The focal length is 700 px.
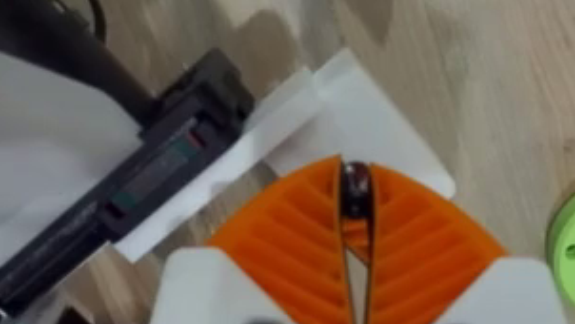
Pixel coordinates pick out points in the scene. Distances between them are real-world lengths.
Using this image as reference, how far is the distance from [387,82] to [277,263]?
0.832ft

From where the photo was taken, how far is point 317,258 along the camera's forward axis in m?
0.140

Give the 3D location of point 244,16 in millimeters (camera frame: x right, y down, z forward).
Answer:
(-22, -77, 368)

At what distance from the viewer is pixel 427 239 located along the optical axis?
0.471ft

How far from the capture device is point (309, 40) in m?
0.371

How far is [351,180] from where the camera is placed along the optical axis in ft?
0.543

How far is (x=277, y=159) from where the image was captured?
212 millimetres

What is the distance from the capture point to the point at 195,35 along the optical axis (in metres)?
0.373

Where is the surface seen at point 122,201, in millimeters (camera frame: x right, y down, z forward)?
(-45, 11, 195)

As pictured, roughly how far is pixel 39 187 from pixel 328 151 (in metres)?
0.082

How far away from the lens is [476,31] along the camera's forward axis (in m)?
0.364

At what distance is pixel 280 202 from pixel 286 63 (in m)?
0.227

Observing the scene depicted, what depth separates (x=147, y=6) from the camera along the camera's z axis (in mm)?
370

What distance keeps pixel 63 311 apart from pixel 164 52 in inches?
6.67

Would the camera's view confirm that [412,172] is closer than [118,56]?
Yes

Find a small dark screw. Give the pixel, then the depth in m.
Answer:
[355,183], 0.165 m

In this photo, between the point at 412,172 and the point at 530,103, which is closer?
the point at 412,172

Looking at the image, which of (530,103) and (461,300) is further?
(530,103)
